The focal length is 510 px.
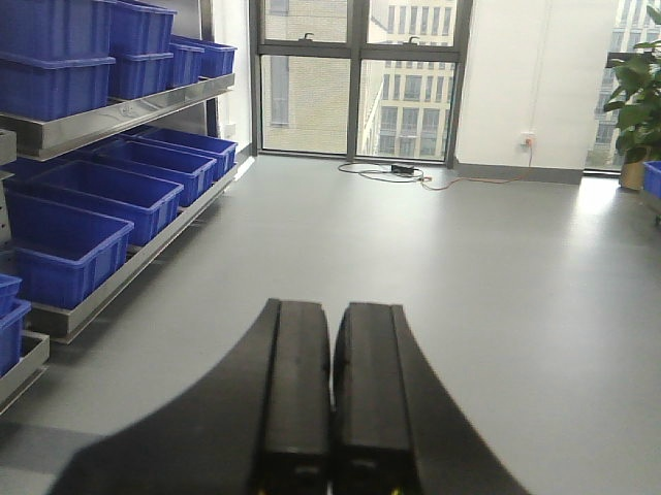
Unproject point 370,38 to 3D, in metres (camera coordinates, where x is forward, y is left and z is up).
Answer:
(3.915, -0.392, 1.425)

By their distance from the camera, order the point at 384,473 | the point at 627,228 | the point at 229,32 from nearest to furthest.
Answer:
the point at 384,473 < the point at 627,228 < the point at 229,32

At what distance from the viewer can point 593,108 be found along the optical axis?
368.0 cm

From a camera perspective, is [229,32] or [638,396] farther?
[229,32]

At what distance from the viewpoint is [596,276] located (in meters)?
2.33

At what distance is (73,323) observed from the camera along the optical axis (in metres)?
1.46

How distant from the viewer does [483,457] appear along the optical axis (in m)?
0.08

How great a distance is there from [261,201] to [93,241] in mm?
1472

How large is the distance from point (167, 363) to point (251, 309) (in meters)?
0.42

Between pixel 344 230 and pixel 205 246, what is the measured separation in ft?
2.45

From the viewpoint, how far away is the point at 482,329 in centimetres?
186.5

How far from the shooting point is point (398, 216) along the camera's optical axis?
300.4cm

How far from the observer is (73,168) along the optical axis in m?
2.17

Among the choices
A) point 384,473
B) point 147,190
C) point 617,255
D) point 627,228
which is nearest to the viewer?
point 384,473

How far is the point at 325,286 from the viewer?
2.14 metres

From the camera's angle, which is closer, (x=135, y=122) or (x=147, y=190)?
(x=135, y=122)

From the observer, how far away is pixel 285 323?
117 millimetres

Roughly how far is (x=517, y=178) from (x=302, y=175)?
5.345 feet

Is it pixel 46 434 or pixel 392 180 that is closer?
pixel 46 434

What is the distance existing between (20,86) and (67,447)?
2.996 ft

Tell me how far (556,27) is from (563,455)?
3.16 meters

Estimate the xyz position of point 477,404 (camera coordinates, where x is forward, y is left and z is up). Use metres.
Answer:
(1.456, -0.449, -0.509)

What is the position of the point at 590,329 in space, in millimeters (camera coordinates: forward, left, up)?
(1897, -998, -385)
